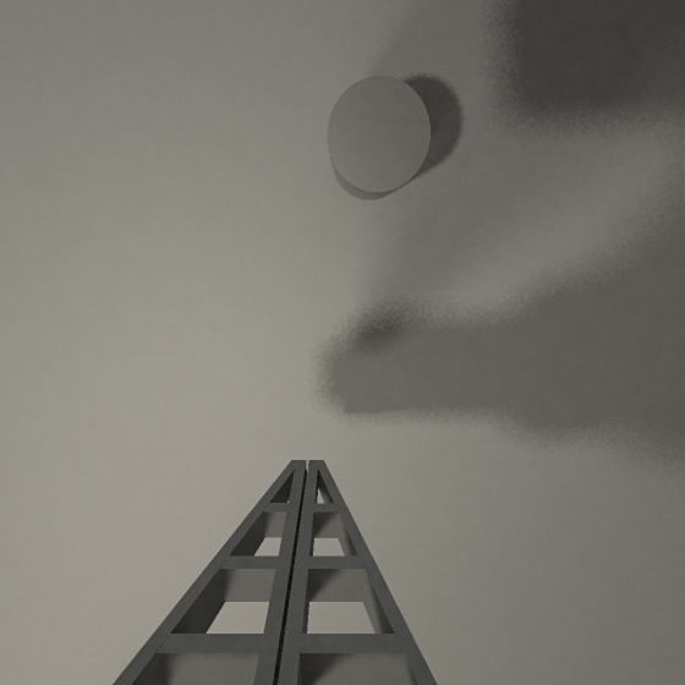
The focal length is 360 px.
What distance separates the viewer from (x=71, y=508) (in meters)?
0.156

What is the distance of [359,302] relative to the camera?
12.8cm

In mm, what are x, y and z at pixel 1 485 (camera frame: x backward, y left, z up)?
(-152, 144, -60)

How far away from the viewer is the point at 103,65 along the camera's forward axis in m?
0.106

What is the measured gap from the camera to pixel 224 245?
0.122 meters

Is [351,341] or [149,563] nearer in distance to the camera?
[351,341]

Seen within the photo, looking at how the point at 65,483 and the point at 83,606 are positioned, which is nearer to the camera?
the point at 65,483

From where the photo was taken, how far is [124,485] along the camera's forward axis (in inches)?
5.98

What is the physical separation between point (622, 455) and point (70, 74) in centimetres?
23.5

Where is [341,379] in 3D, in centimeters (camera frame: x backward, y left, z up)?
(-13.7, 0.0, -1.4)

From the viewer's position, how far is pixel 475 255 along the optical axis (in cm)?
12.3

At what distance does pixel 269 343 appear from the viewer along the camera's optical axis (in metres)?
0.133

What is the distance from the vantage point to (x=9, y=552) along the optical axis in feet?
0.536

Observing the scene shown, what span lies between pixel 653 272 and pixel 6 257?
0.729ft

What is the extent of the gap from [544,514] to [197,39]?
0.213 m

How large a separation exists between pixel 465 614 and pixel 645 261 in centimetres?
17.3

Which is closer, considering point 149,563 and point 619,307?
point 619,307
